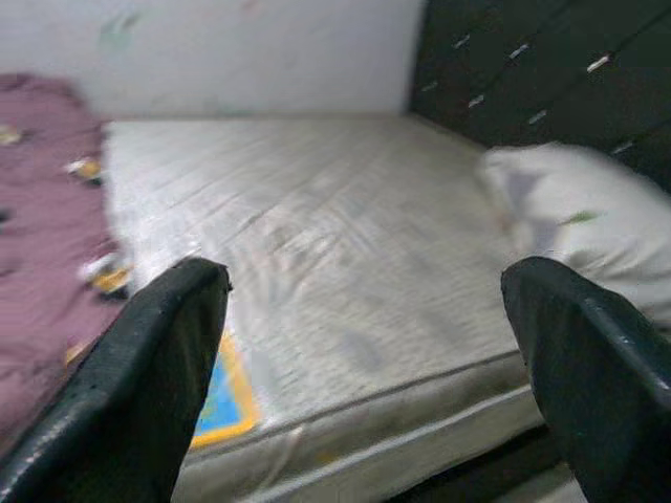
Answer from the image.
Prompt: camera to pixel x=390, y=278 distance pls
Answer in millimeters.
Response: 773 millimeters

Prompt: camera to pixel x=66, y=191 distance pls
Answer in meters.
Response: 0.899 meters

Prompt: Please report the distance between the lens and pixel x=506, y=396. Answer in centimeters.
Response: 64.3 centimeters

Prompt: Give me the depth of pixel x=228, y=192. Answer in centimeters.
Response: 101.3 centimeters

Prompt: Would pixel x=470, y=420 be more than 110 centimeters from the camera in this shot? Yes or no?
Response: No

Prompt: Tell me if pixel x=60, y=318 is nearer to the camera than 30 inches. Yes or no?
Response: Yes

